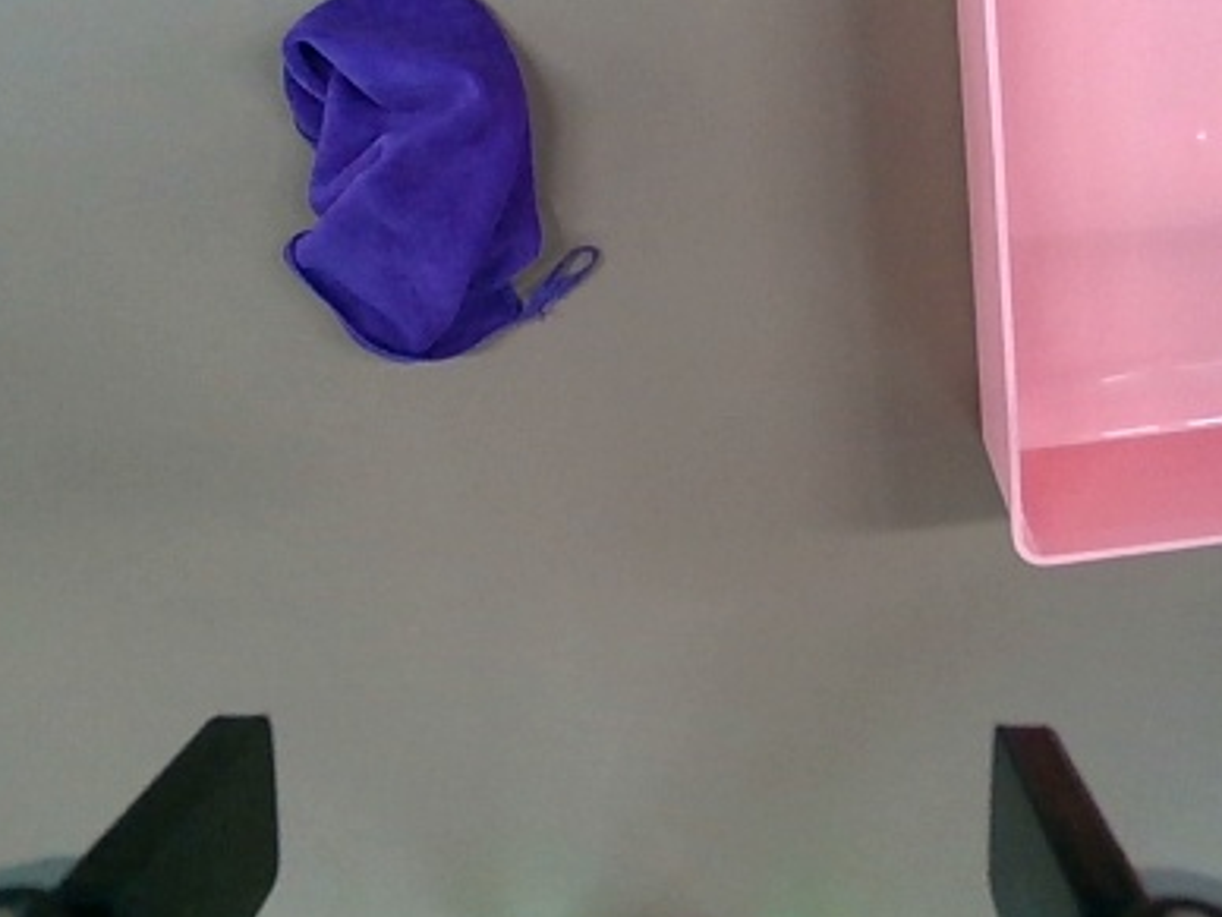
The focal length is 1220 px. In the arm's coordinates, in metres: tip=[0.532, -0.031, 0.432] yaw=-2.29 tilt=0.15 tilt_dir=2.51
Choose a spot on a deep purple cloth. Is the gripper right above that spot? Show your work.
Deep purple cloth: pixel (407, 96)
Spot straight below the gripper: (681, 192)
Error right in the image ≈ -0.114 m
Error up in the image ≈ 0.053 m
Image right, in the arm's axes = (cos(yaw), sin(yaw)) = (cos(-2.29), sin(-2.29)) = (-0.659, -0.752)
Image up, in the arm's axes = (-sin(yaw), cos(yaw)) = (0.752, -0.659)
Move = error right * image right + error up * image up = -0.114 * (-0.659, -0.752) + 0.053 * (0.752, -0.659) = (0.115, 0.051) m
Goal = tip + move = (0.532, -0.031) + (0.115, 0.051) = (0.647, 0.020) m
Length of the move = sqrt(0.115^2 + 0.051^2) = 0.126 m
Lined up (within 0.02 m)? 0.126 >= 0.02, so no
